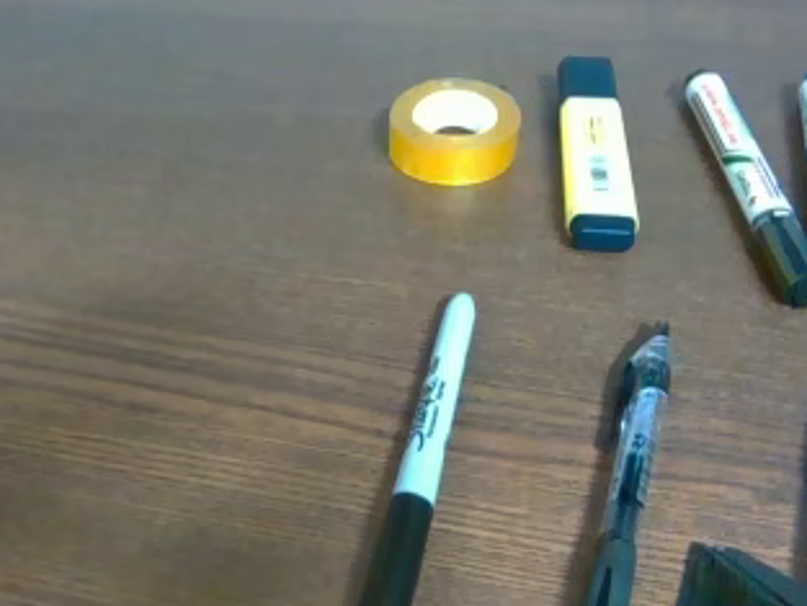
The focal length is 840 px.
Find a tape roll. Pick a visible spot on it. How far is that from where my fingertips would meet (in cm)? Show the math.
Where the fingertips would meet: pixel (279, 588), depth: about 9.5 cm
Tape roll: pixel (457, 117), depth: about 36.0 cm
Ahead = object depth - fingertip depth = 36.0 - 9.5 = 26.5 cm
Right of the fingertips: about 7.6 cm
Down from the fingertips: about -10.5 cm
Straight-line distance = sqrt(ahead^2 + right^2 + down^2) = sqrt(26.5^2 + 7.6^2 + (-10.5)^2) = 29.5 cm
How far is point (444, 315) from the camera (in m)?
0.29
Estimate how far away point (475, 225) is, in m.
0.33
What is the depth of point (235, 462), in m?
0.26
